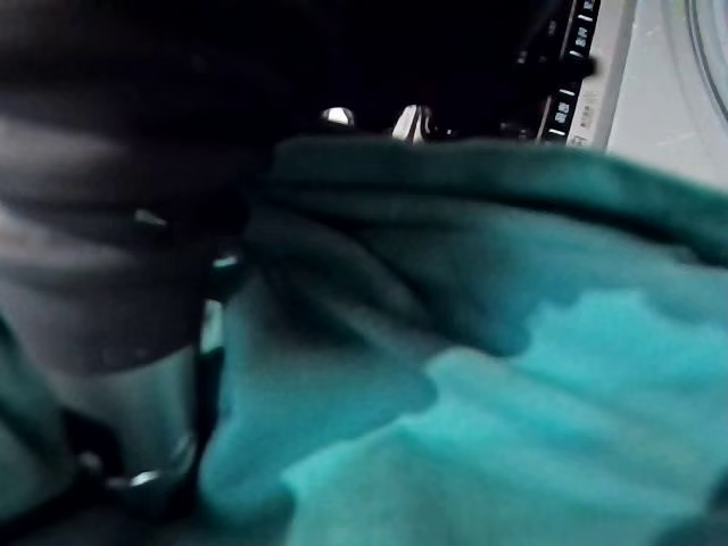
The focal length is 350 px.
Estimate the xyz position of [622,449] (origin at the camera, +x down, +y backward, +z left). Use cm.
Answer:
(3.7, -8.5, -6.3)

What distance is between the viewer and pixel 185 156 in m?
0.064

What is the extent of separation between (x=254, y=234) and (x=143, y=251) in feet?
0.091

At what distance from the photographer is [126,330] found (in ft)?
0.234

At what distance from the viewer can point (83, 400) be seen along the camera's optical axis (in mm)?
73

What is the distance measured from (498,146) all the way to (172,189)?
0.072 m

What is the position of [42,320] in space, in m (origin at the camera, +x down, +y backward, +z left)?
(0.005, -0.066, 0.058)

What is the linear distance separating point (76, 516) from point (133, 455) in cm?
1.7

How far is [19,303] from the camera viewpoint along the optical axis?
6.5 cm

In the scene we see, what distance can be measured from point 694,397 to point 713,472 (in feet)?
0.056

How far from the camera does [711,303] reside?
0.291 ft

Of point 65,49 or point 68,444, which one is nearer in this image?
point 65,49

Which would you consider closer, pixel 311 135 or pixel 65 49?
pixel 65 49

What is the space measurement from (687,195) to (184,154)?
0.117 m

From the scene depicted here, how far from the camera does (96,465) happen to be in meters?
0.080

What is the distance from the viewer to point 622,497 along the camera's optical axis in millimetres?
81

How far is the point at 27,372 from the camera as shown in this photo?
0.073 m

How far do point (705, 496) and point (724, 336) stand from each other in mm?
39

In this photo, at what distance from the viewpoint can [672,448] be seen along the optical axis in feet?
0.279

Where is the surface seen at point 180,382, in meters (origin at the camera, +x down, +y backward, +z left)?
(0.020, -0.079, 0.039)

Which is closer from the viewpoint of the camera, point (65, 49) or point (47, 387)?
point (65, 49)
